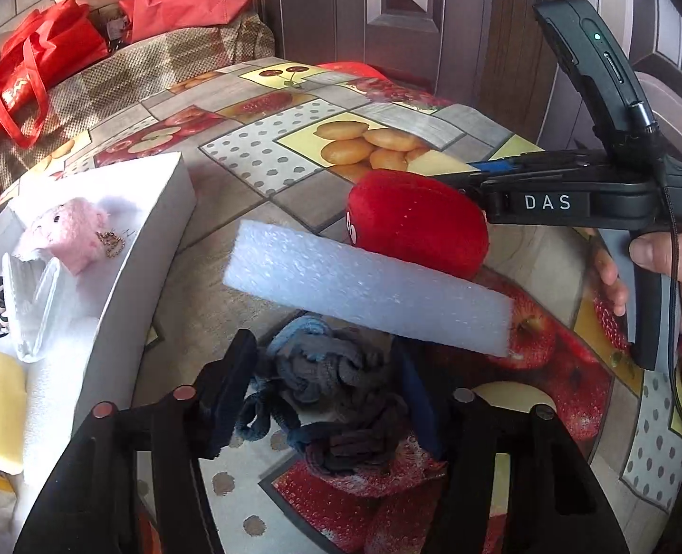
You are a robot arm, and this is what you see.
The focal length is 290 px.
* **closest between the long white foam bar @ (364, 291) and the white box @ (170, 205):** The long white foam bar.
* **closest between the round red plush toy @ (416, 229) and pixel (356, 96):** The round red plush toy @ (416, 229).
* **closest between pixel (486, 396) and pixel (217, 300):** Pixel (486, 396).
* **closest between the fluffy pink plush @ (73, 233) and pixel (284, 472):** Pixel (284, 472).
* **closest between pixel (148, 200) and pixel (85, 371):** Pixel (85, 371).
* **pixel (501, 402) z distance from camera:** 10.9 centimeters.
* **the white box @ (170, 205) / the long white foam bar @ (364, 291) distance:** 12.3 centimeters.
